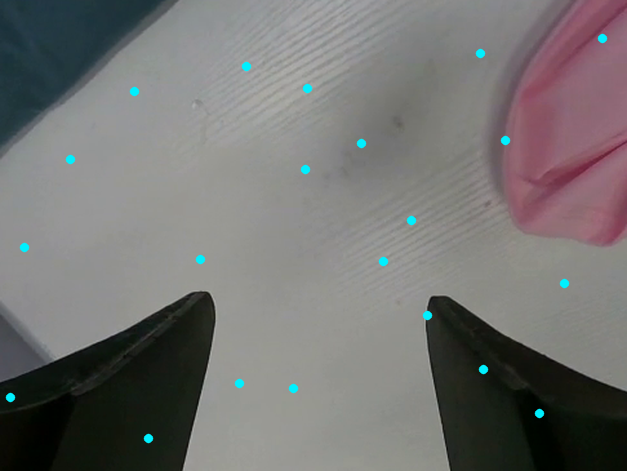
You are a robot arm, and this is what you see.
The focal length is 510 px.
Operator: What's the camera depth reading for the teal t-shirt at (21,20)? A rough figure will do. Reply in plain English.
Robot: The scene depth at the teal t-shirt at (21,20) is 24 cm.
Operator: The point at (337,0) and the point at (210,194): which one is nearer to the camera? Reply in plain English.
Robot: When the point at (337,0) and the point at (210,194) are compared by distance to the camera, the closer is the point at (337,0).
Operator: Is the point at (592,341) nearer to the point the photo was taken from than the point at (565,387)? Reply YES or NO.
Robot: NO
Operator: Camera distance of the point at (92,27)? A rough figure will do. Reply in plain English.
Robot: The point at (92,27) sits 24 cm from the camera.
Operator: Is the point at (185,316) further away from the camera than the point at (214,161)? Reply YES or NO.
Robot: NO
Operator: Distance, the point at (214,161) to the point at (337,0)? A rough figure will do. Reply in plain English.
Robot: distance from the point at (214,161) to the point at (337,0) is roughly 10 cm
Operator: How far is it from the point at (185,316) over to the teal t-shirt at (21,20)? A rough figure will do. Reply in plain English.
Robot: In the real scene, the point at (185,316) and the teal t-shirt at (21,20) are separated by 19 cm, point to point.
